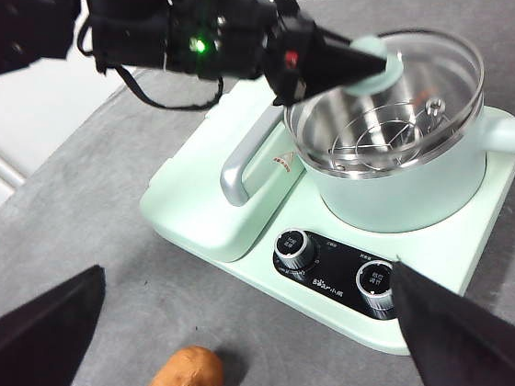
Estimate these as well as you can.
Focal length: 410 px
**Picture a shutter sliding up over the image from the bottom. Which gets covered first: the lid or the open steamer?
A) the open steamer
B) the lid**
A

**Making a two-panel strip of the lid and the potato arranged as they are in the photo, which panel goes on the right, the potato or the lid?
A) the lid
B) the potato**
A

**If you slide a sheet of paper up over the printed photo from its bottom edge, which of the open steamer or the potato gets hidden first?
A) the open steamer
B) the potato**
B

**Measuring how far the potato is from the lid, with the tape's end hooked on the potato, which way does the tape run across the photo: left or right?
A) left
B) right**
B

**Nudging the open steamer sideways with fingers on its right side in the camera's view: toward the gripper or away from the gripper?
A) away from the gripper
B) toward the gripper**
B

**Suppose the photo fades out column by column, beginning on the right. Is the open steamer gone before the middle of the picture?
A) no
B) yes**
B

